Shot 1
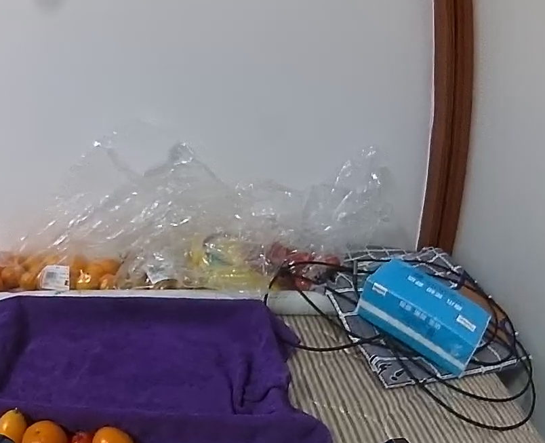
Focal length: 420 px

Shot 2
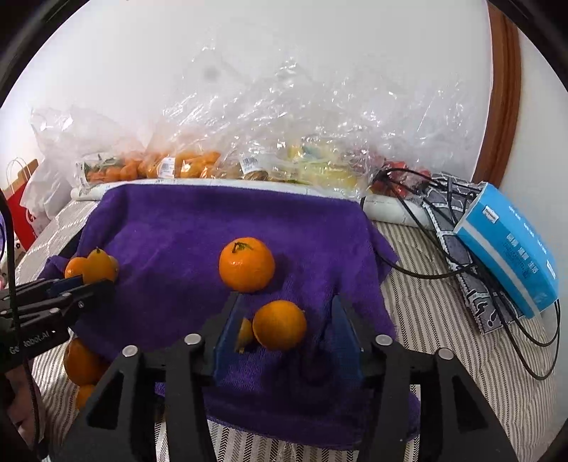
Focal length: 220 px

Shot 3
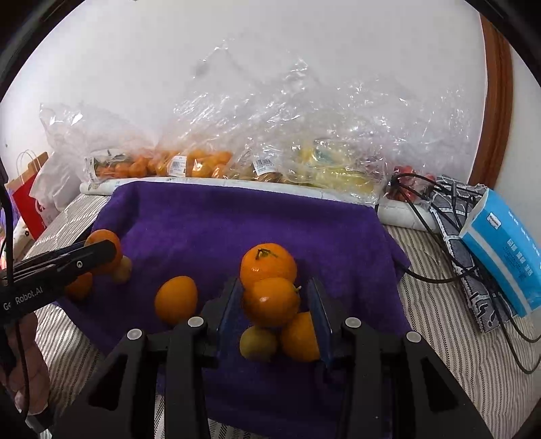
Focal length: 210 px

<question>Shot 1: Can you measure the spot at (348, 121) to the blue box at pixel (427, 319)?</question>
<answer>14 inches</answer>
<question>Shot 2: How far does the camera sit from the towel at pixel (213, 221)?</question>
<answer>9 inches</answer>
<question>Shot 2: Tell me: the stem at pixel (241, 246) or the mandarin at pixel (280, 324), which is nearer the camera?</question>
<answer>the mandarin</answer>
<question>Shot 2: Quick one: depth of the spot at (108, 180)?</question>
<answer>12 inches</answer>
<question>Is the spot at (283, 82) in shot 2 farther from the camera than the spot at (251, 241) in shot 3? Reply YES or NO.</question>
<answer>YES</answer>
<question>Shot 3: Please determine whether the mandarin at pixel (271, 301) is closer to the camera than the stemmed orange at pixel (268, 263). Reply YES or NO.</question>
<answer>YES</answer>
